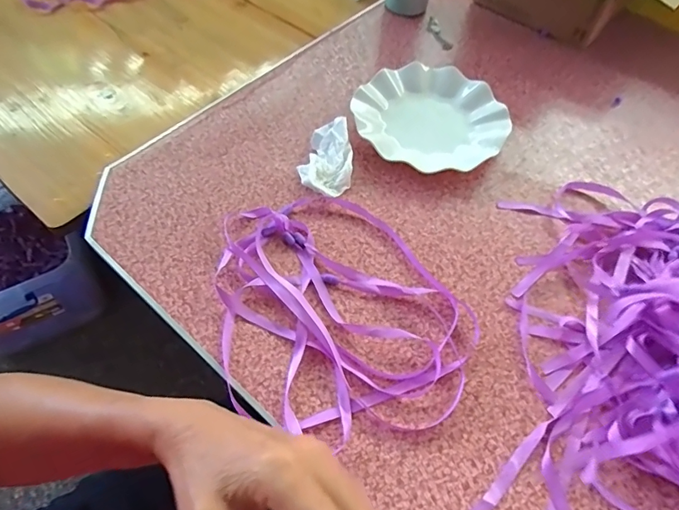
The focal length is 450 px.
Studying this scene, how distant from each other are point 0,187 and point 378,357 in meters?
1.330

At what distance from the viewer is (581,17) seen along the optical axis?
2.052 ft

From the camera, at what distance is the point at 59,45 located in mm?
726

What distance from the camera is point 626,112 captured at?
0.591 metres

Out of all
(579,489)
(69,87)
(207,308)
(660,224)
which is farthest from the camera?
(69,87)

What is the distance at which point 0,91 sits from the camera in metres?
0.780

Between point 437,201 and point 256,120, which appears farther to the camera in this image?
point 256,120

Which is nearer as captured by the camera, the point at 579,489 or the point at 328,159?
the point at 579,489

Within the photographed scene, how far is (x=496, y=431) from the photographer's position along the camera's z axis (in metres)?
0.372

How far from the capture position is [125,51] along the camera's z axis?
73.5 cm

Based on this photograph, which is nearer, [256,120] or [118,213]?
[118,213]

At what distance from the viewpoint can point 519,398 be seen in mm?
389

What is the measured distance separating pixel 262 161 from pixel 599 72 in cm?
50.1

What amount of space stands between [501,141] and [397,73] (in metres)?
0.165

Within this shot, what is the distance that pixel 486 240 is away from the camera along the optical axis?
18.66 inches

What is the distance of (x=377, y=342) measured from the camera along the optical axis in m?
0.409

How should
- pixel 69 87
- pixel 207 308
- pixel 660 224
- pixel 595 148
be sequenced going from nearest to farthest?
pixel 207 308, pixel 660 224, pixel 595 148, pixel 69 87

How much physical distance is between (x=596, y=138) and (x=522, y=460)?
41.5 centimetres

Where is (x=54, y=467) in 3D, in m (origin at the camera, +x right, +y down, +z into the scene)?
(-0.210, 0.157, 0.330)

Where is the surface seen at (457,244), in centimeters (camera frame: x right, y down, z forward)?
(12.5, -1.1, 47.1)

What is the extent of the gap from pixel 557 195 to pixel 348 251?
10.05 inches

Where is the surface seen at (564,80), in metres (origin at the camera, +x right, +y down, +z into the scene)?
(0.316, -0.245, 0.626)

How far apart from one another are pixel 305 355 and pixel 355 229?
148mm
